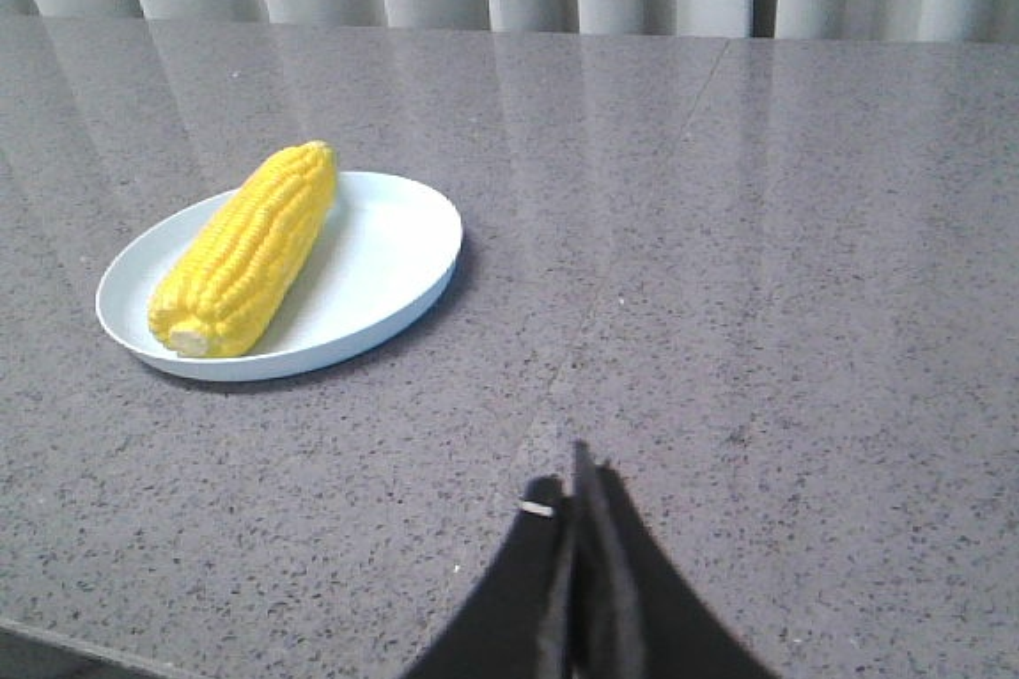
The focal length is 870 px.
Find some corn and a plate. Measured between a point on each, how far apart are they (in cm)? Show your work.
Corn: at (218, 296), depth ≈ 39.3 cm
Plate: at (380, 265), depth ≈ 47.5 cm
Offset in the image plane ≈ 5.7 cm
Depth offset = 47.5 - 39.3 = 8.2 cm
Distance = √(offset in the image plane² + depth offset²) = √(5.7² + 8.2²) = 10.0 cm
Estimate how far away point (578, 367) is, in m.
0.394
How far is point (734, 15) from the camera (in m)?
0.752
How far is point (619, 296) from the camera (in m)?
0.439
